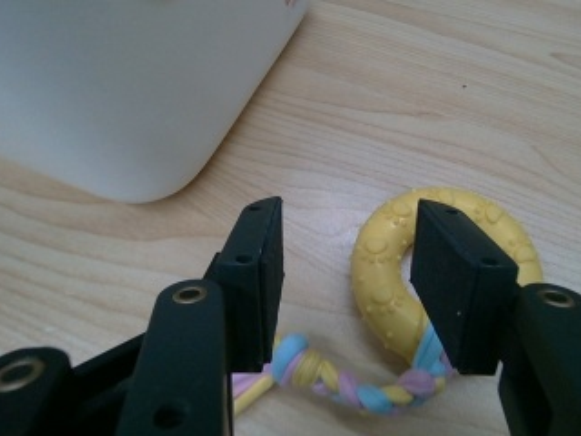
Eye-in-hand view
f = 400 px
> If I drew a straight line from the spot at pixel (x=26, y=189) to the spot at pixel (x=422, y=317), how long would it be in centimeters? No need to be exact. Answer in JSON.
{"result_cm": 19}
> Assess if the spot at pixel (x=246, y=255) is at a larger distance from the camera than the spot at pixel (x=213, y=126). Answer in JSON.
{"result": false}
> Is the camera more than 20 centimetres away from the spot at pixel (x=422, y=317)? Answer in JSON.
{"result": false}
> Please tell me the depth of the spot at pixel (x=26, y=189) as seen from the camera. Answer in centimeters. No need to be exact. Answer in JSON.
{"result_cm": 20}
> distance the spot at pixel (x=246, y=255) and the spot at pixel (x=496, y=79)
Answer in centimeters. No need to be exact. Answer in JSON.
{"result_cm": 18}
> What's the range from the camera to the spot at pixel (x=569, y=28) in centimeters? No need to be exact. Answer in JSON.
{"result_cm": 20}
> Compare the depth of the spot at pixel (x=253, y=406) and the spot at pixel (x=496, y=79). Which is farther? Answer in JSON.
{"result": "spot at pixel (x=496, y=79)"}
